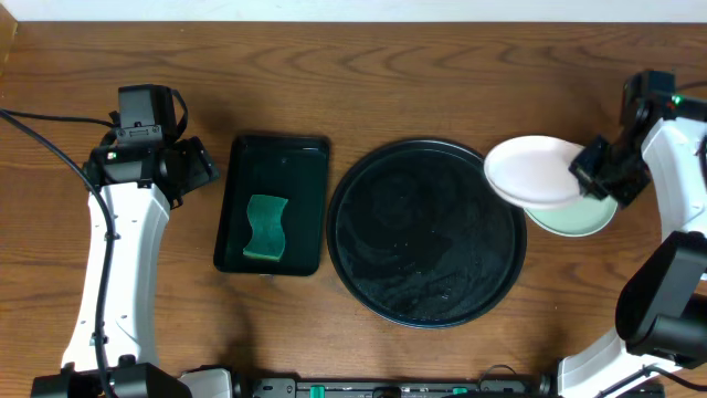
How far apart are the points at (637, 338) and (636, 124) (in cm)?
26.6
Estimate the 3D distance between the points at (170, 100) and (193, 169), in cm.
12.2
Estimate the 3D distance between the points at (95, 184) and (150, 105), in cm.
11.7
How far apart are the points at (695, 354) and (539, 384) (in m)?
0.270
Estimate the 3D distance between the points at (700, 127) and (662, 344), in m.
0.250
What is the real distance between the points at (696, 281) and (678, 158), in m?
0.147
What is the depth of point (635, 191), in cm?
74.4
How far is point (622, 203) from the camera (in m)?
0.739
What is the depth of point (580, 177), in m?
0.773
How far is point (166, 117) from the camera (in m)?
0.588
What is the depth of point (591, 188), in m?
0.769
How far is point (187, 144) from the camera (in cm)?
69.1
